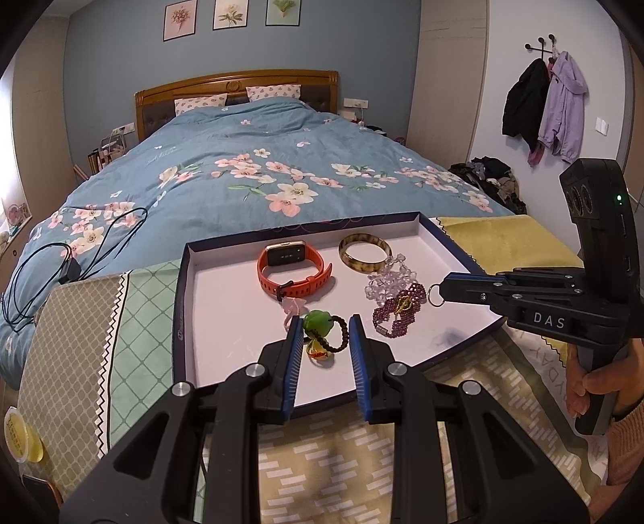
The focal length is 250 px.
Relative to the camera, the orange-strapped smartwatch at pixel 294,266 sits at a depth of 263 millimeters.
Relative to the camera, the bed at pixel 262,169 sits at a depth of 628 millimeters.
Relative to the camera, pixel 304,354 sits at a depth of 185 millimeters.
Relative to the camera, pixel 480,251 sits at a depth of 317 millimeters.
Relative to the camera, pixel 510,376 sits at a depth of 164 millimeters.
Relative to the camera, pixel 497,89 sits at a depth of 1168 millimeters.
